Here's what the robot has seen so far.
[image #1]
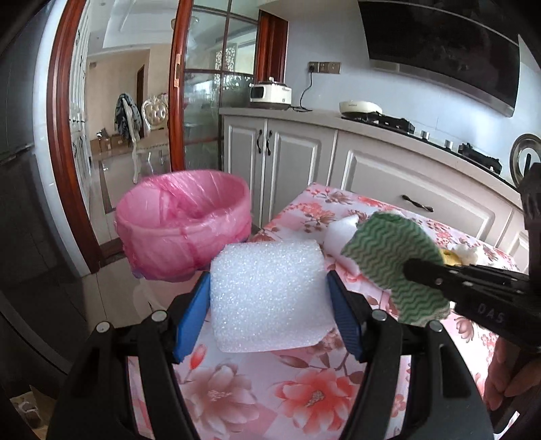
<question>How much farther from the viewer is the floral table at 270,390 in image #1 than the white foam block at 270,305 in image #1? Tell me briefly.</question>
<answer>1.9 inches.</answer>
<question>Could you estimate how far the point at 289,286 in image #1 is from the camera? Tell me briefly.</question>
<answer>4.4 inches.</answer>
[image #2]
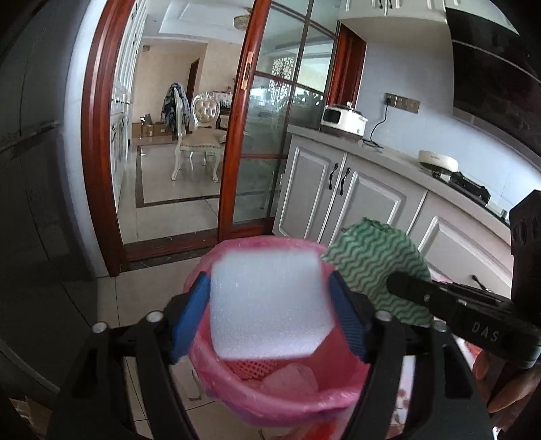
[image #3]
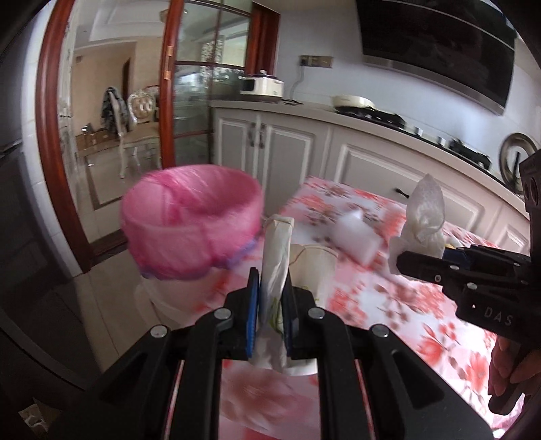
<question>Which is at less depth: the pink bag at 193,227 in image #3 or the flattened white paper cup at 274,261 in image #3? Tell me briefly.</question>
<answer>The flattened white paper cup is in front.</answer>
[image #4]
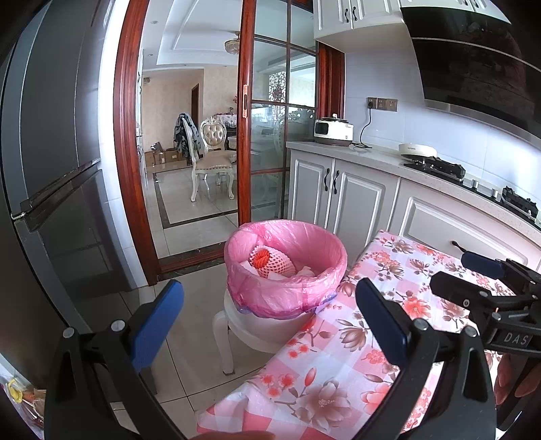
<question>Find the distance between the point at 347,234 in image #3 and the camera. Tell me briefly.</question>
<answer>Maybe 12.9 inches.</answer>
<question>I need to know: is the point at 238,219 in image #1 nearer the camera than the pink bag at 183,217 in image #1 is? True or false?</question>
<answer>True</answer>
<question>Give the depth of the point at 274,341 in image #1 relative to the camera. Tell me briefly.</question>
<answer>Somewhere near 4.0 inches.</answer>
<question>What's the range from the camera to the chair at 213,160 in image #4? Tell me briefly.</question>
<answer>It's 109.4 inches away.</answer>
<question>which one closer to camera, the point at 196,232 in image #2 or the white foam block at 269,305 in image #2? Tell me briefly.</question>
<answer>The white foam block at 269,305 in image #2 sits closer.</answer>
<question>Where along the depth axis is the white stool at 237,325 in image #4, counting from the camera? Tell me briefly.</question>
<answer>Roughly 18.9 inches from the viewpoint.</answer>
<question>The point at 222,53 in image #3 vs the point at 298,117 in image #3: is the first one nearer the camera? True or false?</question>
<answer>False</answer>
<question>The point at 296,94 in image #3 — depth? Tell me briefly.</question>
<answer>About 51.9 inches.</answer>
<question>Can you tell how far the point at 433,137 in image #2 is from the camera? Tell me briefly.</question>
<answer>Looks like 34.3 inches.</answer>
